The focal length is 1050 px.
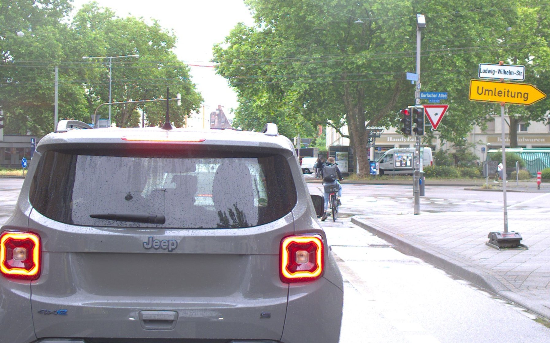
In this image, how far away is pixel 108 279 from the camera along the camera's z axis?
4.76m

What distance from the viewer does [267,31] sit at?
7695 cm

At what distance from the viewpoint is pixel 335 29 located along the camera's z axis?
7187cm

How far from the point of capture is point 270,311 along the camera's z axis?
4837 mm

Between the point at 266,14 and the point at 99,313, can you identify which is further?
the point at 266,14

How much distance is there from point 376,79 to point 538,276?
62114mm

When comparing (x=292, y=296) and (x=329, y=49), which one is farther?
(x=329, y=49)

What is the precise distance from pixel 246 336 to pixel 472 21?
68.3 meters

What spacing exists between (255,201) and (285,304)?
50 cm

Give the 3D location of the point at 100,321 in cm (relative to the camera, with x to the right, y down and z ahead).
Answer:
(-78, 67, 471)

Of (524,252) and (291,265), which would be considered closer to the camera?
(291,265)

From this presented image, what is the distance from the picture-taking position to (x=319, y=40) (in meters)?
73.0

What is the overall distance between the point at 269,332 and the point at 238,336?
145 mm

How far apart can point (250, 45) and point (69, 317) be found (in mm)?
71406

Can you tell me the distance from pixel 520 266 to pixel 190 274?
10249mm

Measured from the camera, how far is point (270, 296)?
4.81 metres

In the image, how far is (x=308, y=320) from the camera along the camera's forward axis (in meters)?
4.85

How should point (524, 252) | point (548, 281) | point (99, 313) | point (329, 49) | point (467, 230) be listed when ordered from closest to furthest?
point (99, 313) < point (548, 281) < point (524, 252) < point (467, 230) < point (329, 49)

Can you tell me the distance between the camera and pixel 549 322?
405 inches

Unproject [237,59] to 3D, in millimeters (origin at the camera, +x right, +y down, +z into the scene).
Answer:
(-2681, -8004, 75169)

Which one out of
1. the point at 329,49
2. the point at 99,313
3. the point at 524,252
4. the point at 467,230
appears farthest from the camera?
the point at 329,49

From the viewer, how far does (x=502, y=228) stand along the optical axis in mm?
21600

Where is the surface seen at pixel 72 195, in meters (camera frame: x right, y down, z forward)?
(-0.93, 0.11, 4.84)
